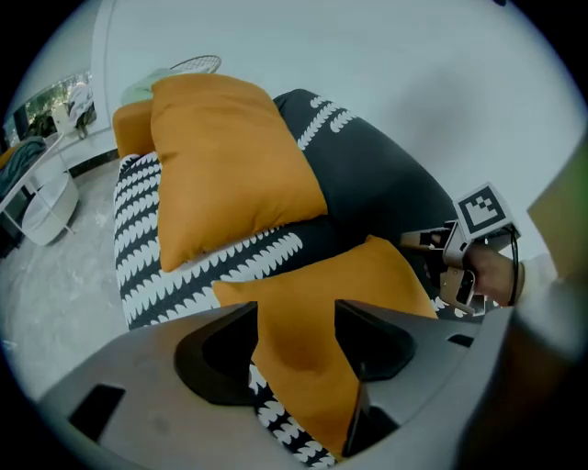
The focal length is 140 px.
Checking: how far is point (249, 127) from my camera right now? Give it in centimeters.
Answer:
22.7cm
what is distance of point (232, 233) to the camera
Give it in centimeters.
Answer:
20.3cm
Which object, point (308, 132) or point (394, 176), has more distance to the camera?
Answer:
point (308, 132)
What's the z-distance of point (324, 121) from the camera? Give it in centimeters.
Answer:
36.2cm
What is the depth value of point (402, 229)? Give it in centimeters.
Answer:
30.9cm
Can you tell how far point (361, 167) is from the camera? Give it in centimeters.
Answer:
34.0cm
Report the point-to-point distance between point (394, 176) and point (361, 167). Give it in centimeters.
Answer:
9.2cm
